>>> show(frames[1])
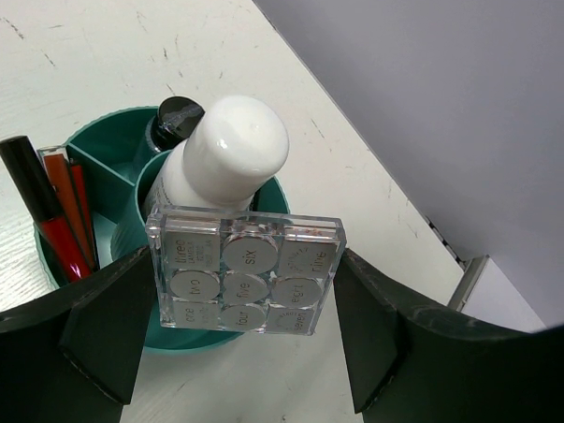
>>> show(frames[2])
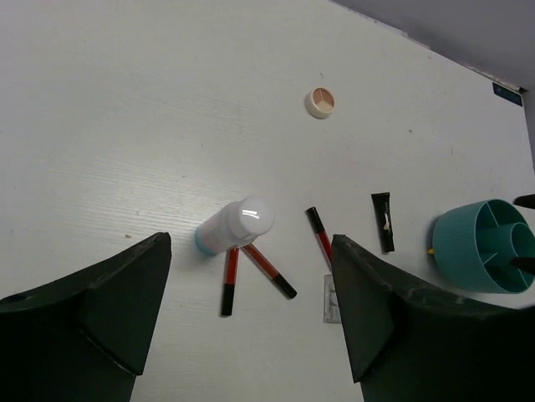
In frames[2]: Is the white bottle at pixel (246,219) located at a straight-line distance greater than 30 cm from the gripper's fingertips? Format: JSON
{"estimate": false}
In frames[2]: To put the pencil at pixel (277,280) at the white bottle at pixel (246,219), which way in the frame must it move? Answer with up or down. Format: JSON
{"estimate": "up"}
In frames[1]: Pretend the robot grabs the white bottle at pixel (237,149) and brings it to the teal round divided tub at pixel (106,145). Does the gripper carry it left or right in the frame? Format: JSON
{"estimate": "left"}
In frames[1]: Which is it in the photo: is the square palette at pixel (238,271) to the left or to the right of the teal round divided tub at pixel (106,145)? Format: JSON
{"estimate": "right"}
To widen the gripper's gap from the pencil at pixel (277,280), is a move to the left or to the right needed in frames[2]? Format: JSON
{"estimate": "left"}
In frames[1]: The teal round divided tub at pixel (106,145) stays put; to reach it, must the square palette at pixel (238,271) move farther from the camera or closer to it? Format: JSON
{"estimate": "farther"}
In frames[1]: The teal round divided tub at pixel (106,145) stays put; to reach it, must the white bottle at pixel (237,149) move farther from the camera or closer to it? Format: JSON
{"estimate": "farther"}
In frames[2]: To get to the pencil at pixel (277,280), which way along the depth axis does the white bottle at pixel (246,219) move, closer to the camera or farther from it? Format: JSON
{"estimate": "farther"}
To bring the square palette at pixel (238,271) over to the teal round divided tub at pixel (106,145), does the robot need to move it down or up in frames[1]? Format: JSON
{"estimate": "up"}
